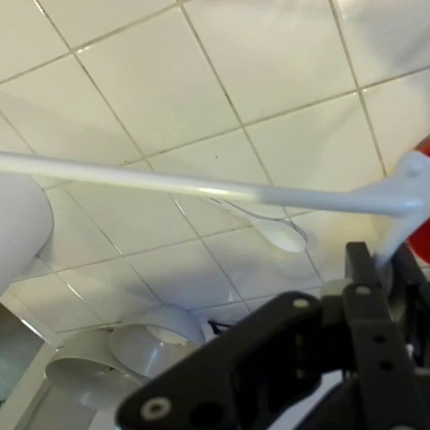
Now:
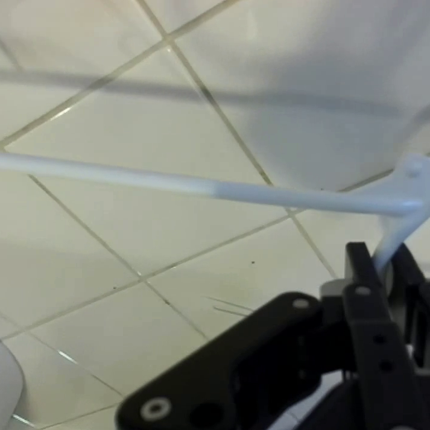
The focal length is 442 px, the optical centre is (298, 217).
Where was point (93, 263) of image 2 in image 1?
[115, 142]
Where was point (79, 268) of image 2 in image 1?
[105, 144]
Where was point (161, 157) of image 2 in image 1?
[168, 75]
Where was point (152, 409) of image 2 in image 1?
on the gripper
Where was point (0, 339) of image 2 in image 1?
[43, 191]
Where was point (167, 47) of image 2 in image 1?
[179, 8]
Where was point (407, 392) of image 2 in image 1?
on the gripper
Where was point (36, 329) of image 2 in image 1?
[69, 187]
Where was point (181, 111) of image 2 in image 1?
[183, 47]
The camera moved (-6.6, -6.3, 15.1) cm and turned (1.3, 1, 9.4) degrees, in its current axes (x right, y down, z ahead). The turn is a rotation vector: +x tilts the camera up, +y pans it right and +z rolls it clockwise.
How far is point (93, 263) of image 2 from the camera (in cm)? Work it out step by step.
Same point in image 1: (115, 142)
Lens distortion: small
Corrected for the turn = (115, 142) rotated by (-1.3, -1, -9.4) degrees = (97, 183)
Disparity in y = 183 - 263 = -80 px
Pixels from centre = 183 - 217 = -34 px
Depth = (focal length * move down - pixels from centre * move ahead) / disparity = (442 * (-6.3) - (-34) * 15.1) / (-80) = (-2784.6 - (-513.4)) / (-80) = -2271.2 / (-80) = 28.4 cm
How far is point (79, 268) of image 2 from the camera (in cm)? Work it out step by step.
Same point in image 1: (105, 144)
Lens distortion: small
Corrected for the turn = (105, 144) rotated by (-1.3, -1, -9.4) degrees = (88, 187)
Disparity in y = 187 - 268 = -81 px
Pixels from centre = 187 - 217 = -30 px
Depth = (focal length * move down - pixels from centre * move ahead) / disparity = (442 * (-6.3) - (-30) * 15.1) / (-81) = (-2784.6 - (-453)) / (-81) = -2331.6 / (-81) = 28.8 cm
